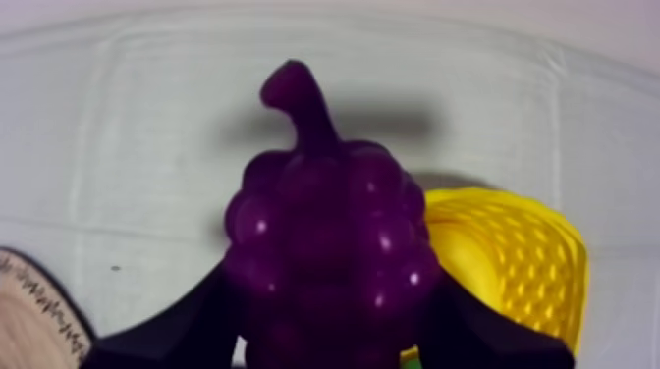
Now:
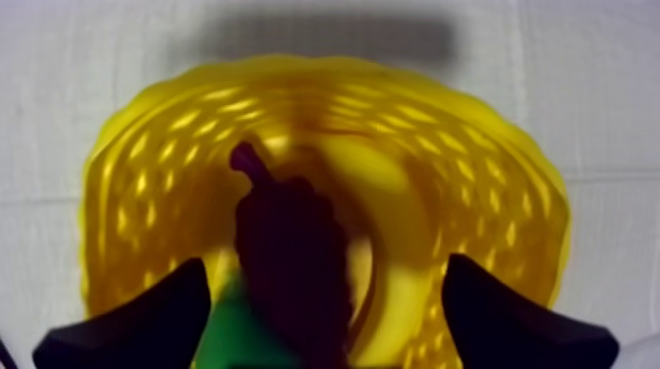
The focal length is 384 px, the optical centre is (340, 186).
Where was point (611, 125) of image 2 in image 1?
[618, 218]
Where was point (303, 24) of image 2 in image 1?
[418, 142]
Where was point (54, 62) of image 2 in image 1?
[218, 136]
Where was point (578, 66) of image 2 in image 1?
[596, 176]
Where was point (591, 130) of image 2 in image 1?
[603, 222]
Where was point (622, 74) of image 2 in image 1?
[628, 179]
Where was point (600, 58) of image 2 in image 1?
[612, 169]
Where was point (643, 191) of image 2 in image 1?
[642, 267]
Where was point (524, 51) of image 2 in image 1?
[559, 167]
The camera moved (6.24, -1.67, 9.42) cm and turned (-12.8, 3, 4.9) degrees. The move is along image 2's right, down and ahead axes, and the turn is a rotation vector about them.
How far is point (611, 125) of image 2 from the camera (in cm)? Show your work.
Match in image 1: (618, 218)
Lens distortion: too large to triangulate
Estimated depth: about 23.3 cm
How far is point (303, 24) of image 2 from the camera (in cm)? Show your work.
Match in image 1: (418, 142)
Lens distortion: too large to triangulate
Estimated depth: about 20.1 cm
